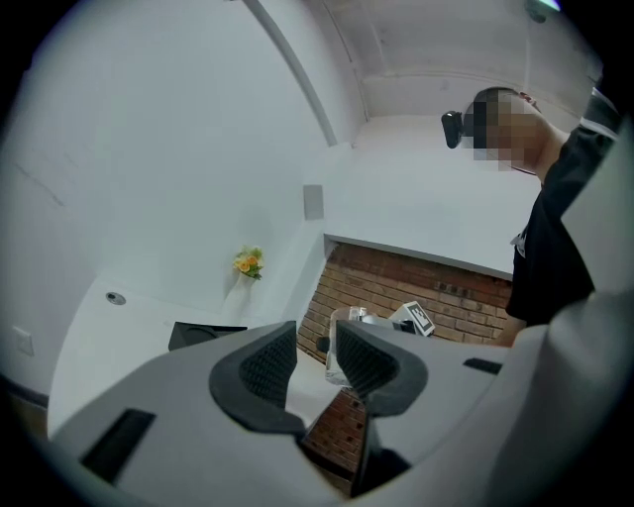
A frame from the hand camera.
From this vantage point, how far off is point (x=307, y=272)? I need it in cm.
Somewhere near 87.4 centimetres.
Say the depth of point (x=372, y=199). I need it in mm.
Estimated at 887 millimetres.
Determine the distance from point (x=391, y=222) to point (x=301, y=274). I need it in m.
0.586 metres or so.
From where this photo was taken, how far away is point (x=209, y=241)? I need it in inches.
That's 20.5 inches.
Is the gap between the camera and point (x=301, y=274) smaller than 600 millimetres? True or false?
False.
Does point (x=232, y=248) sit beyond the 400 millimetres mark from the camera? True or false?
True.
